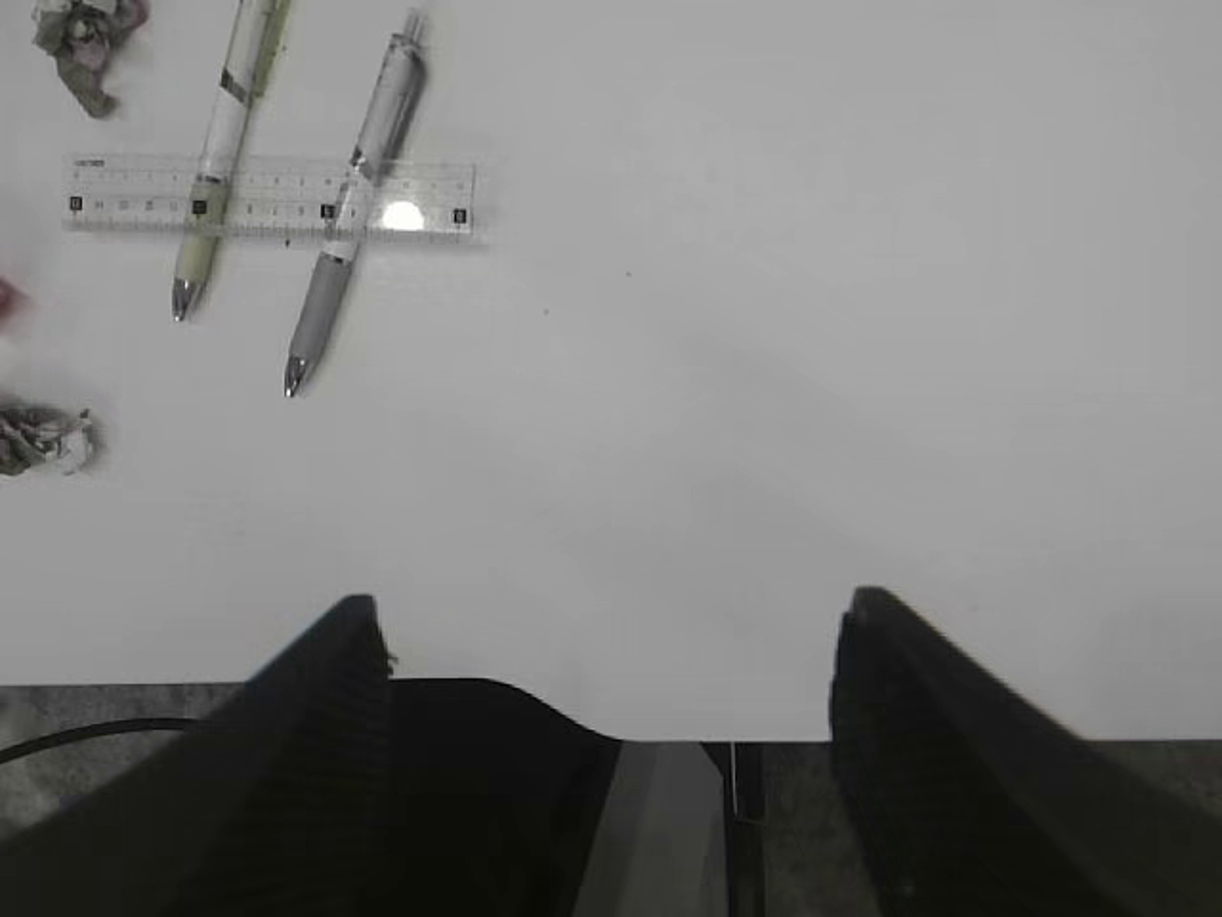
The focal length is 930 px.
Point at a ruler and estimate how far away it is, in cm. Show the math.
Location: (128, 191)
Edges: (66, 190), (472, 204)
Span in the image = sqrt((472 - 66)^2 + (204 - 190)^2) = 406 px
True span ≈ 15.8 cm
Depth = focal length * true span / span in the image = 930 * 15.8 / 406 = 36.2 cm
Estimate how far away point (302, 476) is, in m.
0.36
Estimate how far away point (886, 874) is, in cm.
10.2
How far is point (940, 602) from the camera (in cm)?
33.1
